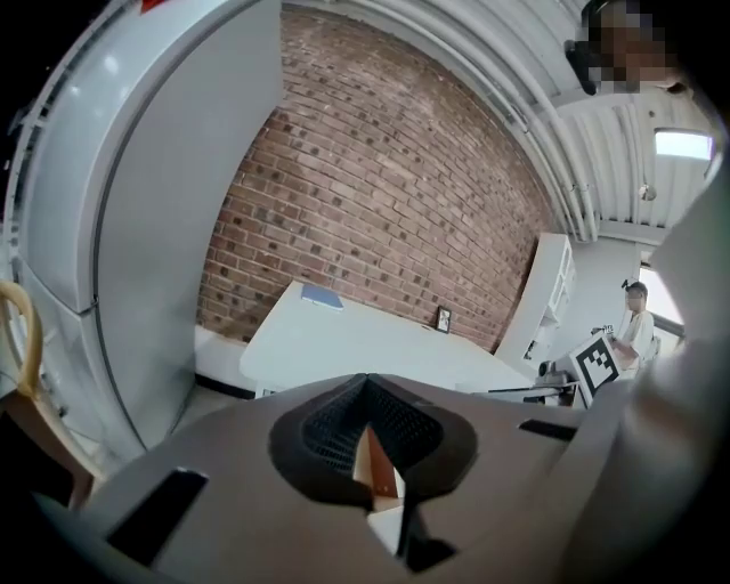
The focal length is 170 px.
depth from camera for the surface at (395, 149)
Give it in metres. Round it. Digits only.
0.71
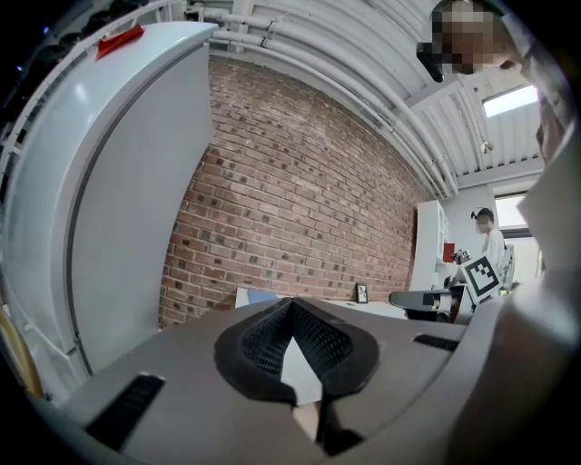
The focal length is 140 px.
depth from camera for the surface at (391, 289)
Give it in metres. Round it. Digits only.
1.14
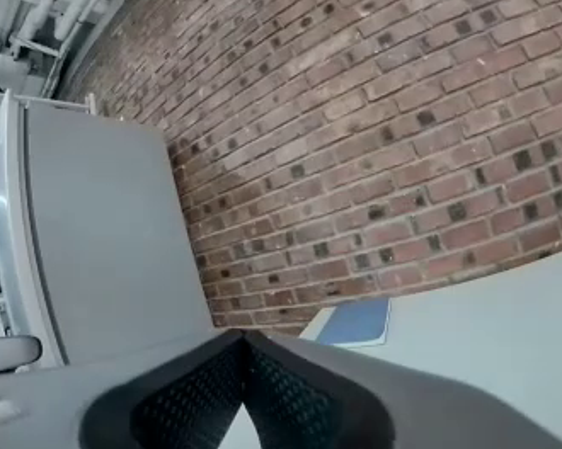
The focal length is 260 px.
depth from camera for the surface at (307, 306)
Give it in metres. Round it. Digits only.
0.77
